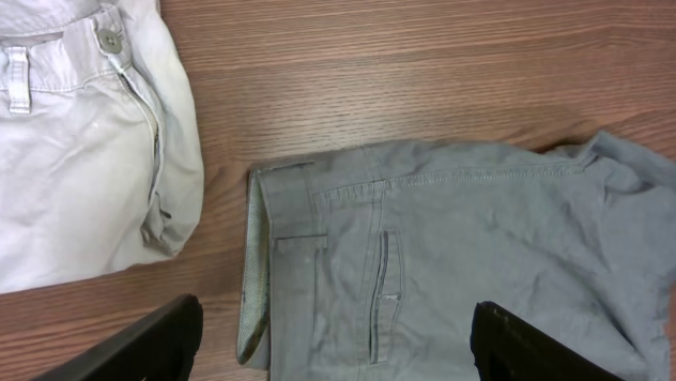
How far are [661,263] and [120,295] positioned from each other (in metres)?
0.599

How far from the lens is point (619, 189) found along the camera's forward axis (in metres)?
0.399

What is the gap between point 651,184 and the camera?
16.09 inches

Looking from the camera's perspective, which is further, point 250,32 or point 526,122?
point 526,122

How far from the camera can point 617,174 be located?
1.298 ft

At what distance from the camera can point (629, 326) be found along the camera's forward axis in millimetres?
398

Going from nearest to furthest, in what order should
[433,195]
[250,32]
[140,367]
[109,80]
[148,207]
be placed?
[140,367], [109,80], [148,207], [250,32], [433,195]

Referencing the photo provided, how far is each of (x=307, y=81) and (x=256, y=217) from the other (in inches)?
5.61

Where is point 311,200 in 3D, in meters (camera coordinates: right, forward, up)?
(-0.026, 0.348, -0.010)

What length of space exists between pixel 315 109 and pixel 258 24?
9.7cm

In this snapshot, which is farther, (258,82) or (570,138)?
(570,138)

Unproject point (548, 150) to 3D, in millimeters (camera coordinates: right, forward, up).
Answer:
(240, 392, 46)

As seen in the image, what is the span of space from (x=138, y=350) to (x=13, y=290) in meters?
0.310

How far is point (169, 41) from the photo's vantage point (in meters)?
0.284

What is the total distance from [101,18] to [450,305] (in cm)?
39.9

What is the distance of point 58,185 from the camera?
0.863 ft

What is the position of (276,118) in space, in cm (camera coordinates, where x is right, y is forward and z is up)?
(-6.0, 33.9, 7.0)

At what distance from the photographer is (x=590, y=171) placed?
38.6 cm

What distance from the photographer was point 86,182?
0.264 metres

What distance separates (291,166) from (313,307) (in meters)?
0.144

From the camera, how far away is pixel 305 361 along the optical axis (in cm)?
35.1

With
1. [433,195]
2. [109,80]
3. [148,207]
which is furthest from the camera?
[433,195]

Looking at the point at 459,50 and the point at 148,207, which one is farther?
the point at 459,50
